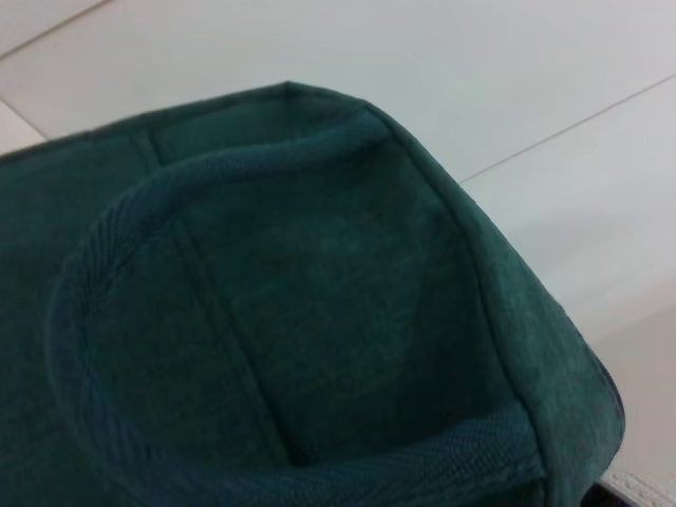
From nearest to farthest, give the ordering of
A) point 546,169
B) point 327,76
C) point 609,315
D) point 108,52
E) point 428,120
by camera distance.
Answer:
1. point 108,52
2. point 327,76
3. point 428,120
4. point 546,169
5. point 609,315

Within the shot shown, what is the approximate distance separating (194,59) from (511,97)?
0.998 feet

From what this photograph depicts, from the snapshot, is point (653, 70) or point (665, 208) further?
point (665, 208)

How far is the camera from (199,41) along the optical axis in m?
0.418

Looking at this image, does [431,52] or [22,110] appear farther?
[431,52]

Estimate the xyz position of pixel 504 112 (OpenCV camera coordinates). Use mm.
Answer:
(163, -136, 608)

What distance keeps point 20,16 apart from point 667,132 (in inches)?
27.66

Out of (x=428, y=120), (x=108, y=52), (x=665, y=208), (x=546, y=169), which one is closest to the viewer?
(x=108, y=52)

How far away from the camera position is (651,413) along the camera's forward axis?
1.492 m

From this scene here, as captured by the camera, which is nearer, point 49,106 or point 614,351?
point 49,106

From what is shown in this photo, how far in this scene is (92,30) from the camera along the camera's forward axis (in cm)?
38.3

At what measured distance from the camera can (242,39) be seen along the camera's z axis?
43.0cm

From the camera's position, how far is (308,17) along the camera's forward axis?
435 mm

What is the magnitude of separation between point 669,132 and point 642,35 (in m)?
0.224

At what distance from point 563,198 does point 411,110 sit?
341 millimetres

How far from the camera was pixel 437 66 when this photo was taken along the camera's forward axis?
1.711ft

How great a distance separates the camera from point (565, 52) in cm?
56.7

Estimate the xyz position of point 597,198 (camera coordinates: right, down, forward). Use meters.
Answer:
(0.348, -0.077, 0.848)

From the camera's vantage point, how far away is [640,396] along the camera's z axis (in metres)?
1.511

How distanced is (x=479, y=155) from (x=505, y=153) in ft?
0.109

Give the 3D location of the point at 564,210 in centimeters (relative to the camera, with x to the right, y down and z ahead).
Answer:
(30.4, -6.0, 84.2)

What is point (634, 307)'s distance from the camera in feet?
4.757

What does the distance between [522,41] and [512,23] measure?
0.087 feet
